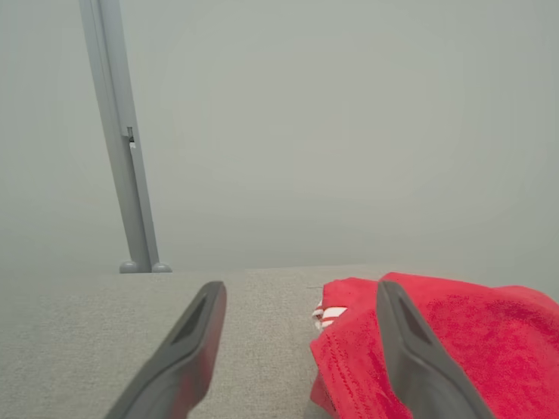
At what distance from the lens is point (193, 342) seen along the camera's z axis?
8.2cm

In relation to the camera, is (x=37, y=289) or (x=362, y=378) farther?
(x=37, y=289)

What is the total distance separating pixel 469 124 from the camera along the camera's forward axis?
695 mm

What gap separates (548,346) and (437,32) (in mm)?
577

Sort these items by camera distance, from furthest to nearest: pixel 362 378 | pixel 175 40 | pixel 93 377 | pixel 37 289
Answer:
pixel 175 40 → pixel 37 289 → pixel 93 377 → pixel 362 378

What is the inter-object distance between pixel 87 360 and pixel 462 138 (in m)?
0.692

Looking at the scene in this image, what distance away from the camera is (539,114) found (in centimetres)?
68.9

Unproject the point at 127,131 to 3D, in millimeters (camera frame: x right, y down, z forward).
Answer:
(-273, -136, 697)

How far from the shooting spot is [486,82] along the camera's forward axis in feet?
2.208

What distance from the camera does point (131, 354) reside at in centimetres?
29.7

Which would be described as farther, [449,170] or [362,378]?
[449,170]

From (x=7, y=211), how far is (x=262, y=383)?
70.5cm

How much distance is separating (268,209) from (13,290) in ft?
1.431

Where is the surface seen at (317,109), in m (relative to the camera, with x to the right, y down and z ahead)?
(0.066, -0.175, 0.685)

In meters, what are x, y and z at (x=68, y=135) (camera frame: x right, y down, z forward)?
(-0.380, -0.131, 0.700)

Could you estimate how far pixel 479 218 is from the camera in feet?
2.463

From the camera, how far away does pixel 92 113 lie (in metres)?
0.692

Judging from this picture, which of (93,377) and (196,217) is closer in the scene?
(93,377)

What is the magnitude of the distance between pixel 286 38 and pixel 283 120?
12.9 cm

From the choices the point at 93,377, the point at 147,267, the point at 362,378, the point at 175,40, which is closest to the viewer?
the point at 362,378

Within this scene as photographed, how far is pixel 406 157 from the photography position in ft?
2.336

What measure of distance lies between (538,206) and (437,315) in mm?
674

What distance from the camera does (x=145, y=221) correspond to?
744mm
